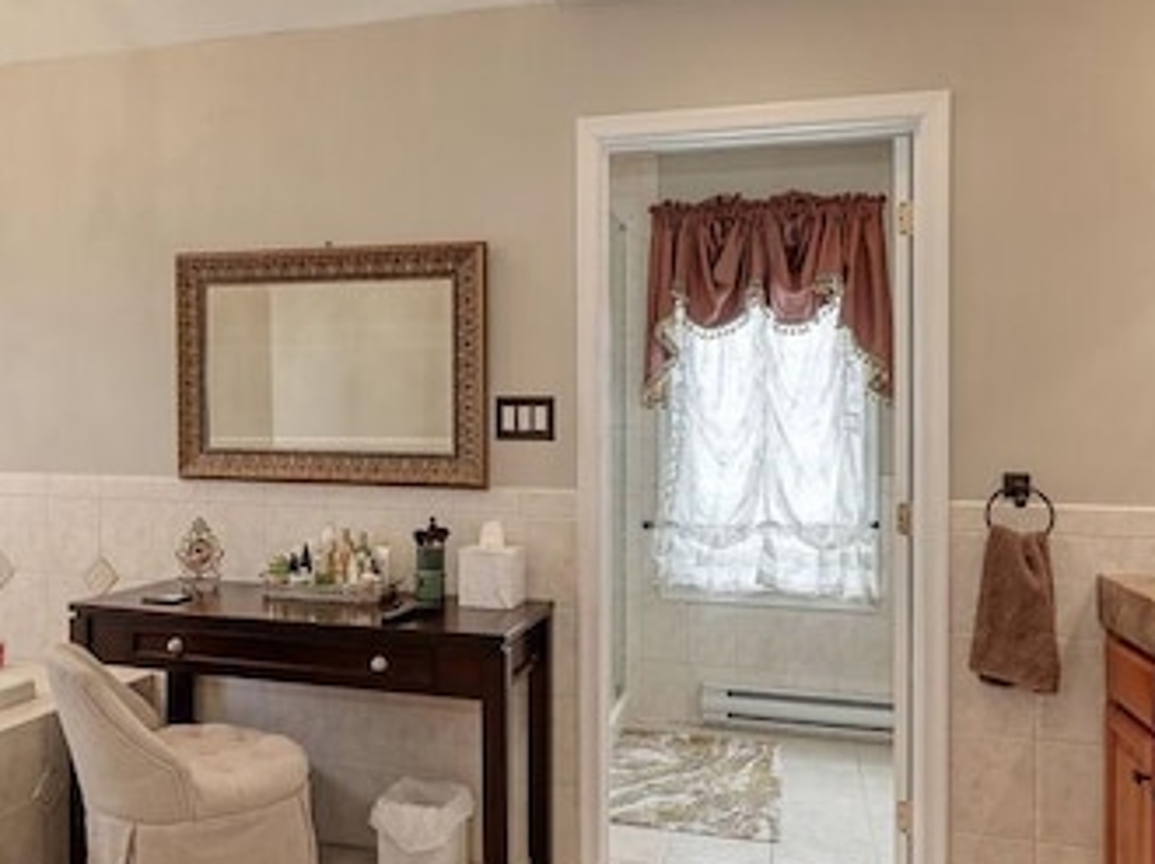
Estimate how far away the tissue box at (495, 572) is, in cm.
266.6
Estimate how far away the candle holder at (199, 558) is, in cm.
292.6
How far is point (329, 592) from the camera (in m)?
2.727
